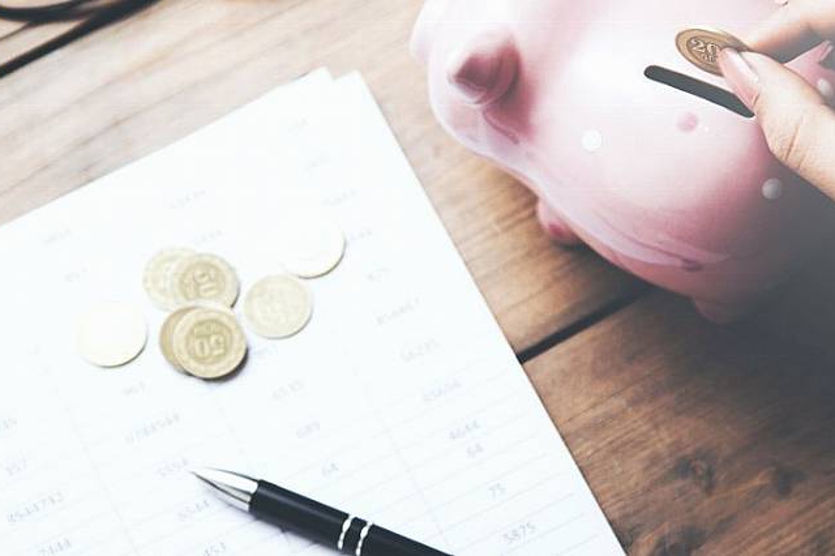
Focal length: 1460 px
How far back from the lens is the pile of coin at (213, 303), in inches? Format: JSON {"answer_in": 17.9}
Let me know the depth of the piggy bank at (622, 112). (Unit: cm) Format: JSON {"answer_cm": 38.1}
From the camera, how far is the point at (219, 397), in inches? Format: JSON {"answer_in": 17.7}
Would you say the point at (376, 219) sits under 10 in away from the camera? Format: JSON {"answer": false}
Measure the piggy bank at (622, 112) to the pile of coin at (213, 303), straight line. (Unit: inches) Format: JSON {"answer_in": 5.9}
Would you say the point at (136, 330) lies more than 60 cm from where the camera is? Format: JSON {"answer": false}
